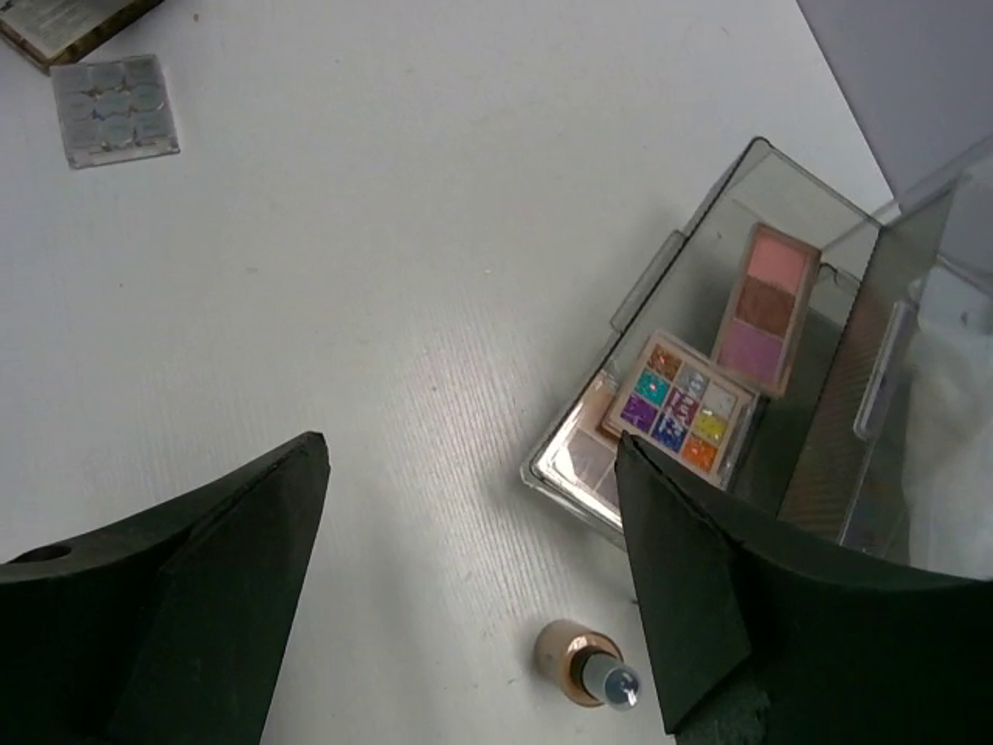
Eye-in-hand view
For the quickest grab of the glitter palette seen at (115,115), should the gripper parked at the left or right edge of the picture be used?
A: right
B: left
-> B: left
If I drag the glitter palette seen at (115,115) straight away from the eyeshadow palette seen at (767,306), which way does it move in the image, left or right?
A: left
B: right
-> A: left
If this photo were turned upside down, which would then appear higher in it: the glitter palette seen at (115,115) or the eyeshadow palette seen at (767,306)?
A: the glitter palette
B: the eyeshadow palette
-> B: the eyeshadow palette
